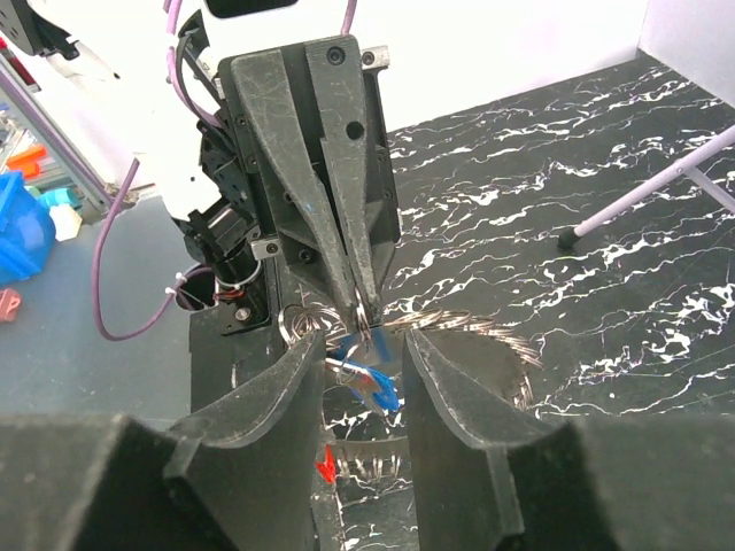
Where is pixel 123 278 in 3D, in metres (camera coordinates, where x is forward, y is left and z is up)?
(0.695, 0.380, 0.003)

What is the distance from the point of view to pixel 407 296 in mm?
569

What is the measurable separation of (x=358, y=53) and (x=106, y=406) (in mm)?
544

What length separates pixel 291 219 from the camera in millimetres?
212

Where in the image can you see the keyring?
(482,330)

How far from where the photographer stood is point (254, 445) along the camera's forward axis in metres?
0.061

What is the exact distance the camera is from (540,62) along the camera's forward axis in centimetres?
82.6

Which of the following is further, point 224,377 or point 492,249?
point 492,249

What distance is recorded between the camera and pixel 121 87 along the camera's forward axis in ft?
1.370

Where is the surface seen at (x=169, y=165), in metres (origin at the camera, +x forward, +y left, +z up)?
(0.474, 0.210, 0.121)

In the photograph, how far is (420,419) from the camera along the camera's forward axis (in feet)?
0.327

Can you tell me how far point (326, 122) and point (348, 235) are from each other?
0.052 meters

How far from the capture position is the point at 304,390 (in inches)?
3.89

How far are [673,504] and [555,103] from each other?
2.819 ft

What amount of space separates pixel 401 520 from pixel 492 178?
48.6 cm

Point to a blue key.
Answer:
(377, 385)

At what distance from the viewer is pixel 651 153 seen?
649 millimetres

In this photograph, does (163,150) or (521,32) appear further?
(521,32)

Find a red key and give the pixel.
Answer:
(327, 464)

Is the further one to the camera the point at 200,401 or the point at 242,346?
the point at 242,346
